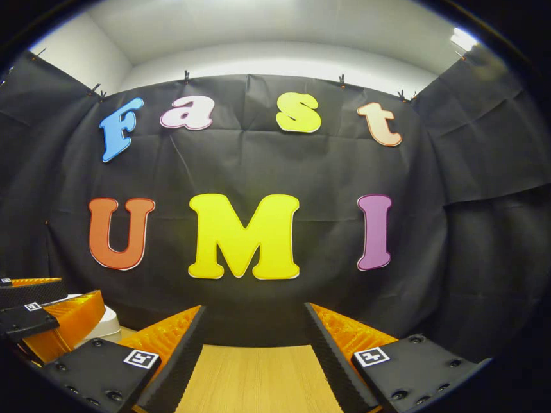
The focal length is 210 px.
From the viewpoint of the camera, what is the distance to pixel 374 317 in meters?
0.621

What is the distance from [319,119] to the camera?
0.806 m

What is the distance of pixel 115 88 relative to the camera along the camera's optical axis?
71.5 cm

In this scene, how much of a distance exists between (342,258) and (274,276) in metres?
0.228

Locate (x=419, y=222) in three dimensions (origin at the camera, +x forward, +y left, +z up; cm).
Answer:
(70.2, -60.4, -6.4)

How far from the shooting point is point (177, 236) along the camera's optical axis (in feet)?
1.941

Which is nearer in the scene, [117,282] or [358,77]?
[117,282]

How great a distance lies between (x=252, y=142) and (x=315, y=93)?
0.478 m

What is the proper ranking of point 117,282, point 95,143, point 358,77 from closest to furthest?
point 117,282, point 95,143, point 358,77

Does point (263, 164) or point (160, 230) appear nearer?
point (160, 230)

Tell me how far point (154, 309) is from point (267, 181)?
647mm

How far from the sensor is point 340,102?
86.9 cm

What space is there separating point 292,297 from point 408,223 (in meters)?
0.554

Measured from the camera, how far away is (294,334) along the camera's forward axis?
594 millimetres

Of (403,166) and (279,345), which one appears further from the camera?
(403,166)

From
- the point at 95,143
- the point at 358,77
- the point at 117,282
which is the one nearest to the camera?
the point at 117,282

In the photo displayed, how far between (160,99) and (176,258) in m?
0.792

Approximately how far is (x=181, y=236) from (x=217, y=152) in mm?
353

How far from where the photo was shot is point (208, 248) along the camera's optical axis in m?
0.590

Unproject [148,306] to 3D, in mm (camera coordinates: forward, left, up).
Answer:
(535, 437, -395)

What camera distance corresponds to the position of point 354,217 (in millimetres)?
662

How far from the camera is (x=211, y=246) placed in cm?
59.2

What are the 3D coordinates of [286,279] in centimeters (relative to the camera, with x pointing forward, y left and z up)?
(59.7, -3.8, -25.6)
